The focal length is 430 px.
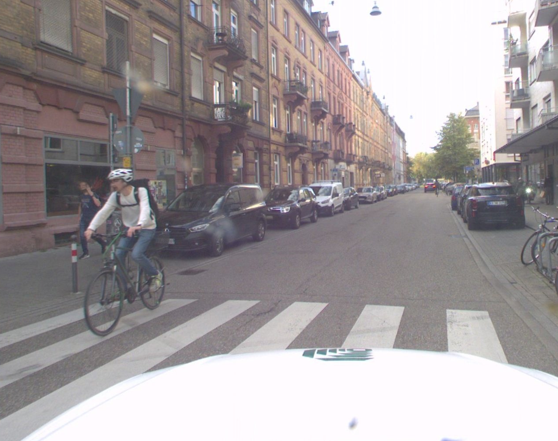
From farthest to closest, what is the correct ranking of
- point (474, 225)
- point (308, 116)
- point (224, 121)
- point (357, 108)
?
point (357, 108), point (308, 116), point (224, 121), point (474, 225)

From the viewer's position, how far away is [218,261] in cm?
1011

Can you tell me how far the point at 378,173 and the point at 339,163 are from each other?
27011 millimetres

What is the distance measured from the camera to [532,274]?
6693 millimetres

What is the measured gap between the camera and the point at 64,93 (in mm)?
12643

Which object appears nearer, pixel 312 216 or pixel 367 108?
pixel 312 216

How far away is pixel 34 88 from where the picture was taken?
1171 cm

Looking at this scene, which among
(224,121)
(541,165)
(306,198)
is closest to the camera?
(306,198)

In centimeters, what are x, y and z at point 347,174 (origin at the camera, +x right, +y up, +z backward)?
(830, 536, -4896)

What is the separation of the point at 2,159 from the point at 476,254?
1124 cm

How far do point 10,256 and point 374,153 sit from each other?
6529 centimetres

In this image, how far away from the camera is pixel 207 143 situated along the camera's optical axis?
64.6 feet

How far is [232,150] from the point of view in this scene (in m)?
21.5

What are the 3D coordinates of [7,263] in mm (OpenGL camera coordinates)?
(-5826, -871, -10235)

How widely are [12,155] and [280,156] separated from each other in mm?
18978

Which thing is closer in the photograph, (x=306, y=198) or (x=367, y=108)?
(x=306, y=198)

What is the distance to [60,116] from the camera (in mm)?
12621

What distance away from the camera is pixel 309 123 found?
113ft

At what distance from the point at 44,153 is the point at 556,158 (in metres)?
23.1

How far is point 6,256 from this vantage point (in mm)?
10923

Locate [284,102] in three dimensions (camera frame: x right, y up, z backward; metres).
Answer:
(0.56, 8.13, -29.26)

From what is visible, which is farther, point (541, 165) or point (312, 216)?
point (541, 165)

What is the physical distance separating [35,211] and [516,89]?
2587cm
